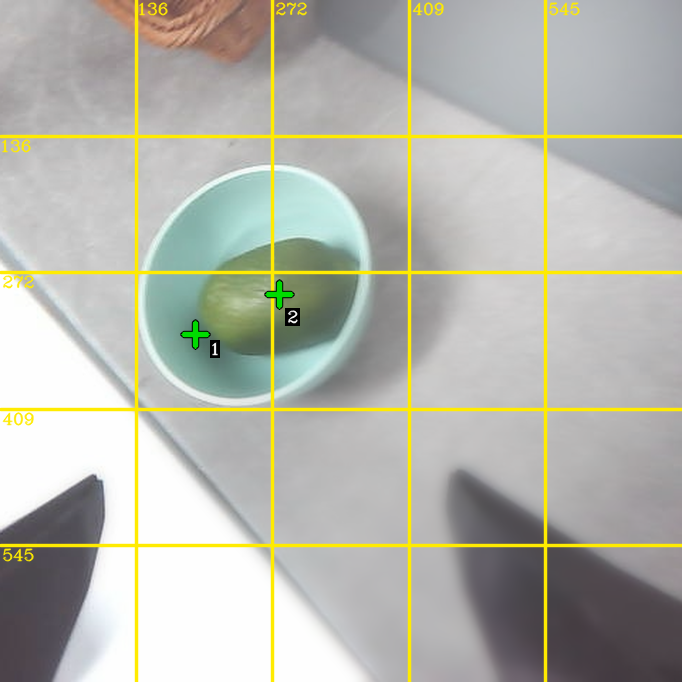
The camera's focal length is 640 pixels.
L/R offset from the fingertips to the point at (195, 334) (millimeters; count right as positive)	-44
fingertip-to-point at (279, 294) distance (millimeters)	185
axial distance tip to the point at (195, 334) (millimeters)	217
